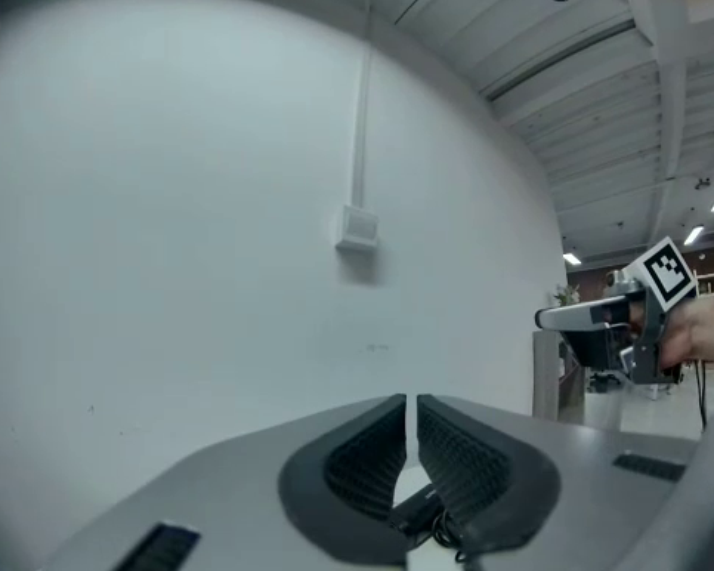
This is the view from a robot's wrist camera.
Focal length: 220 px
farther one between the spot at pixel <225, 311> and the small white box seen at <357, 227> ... The small white box seen at <357, 227>.
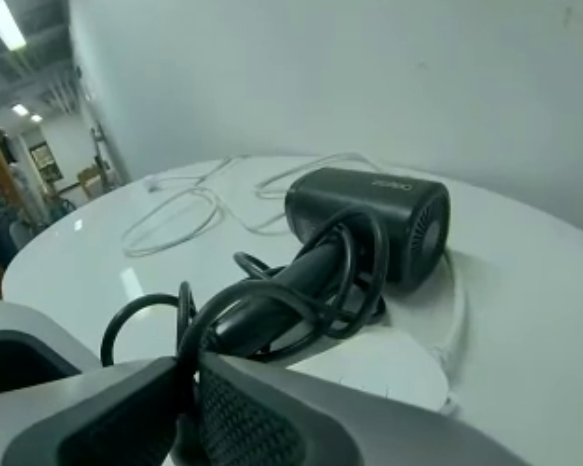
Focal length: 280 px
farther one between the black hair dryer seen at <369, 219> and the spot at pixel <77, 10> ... The spot at pixel <77, 10>.
